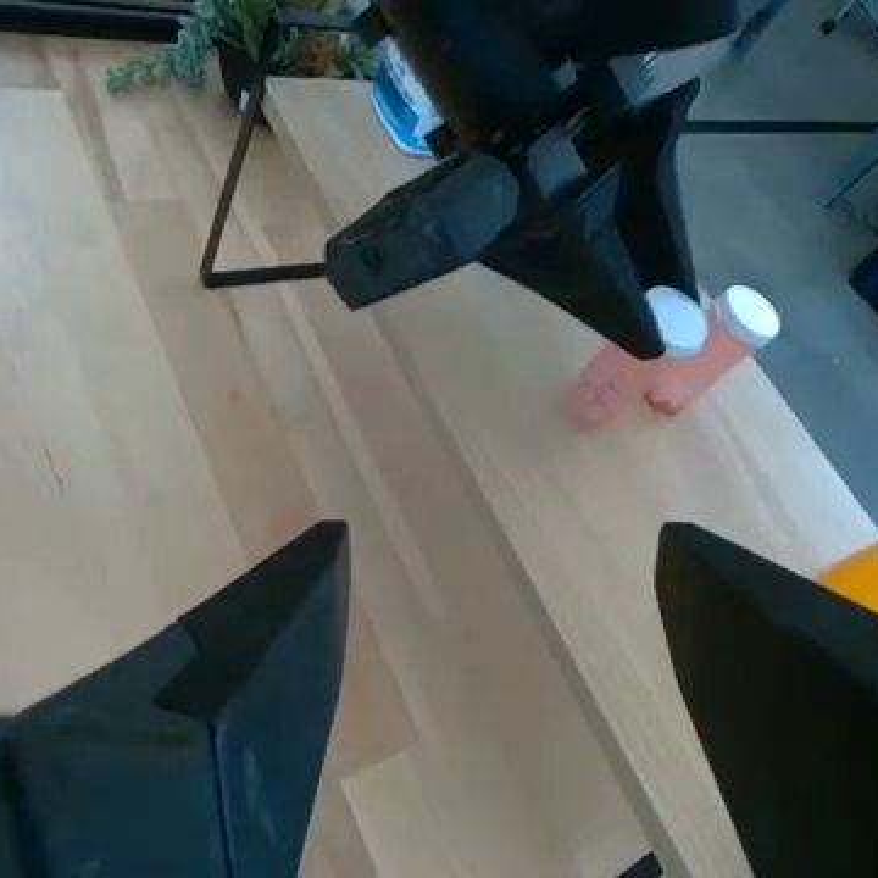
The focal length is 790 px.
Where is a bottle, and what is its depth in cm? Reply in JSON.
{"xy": [745, 318], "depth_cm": 31.1}
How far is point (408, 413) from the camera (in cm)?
49.4
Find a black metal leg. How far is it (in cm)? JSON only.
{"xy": [279, 269], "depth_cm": 51.7}
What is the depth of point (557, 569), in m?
0.285
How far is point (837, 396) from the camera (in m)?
2.358
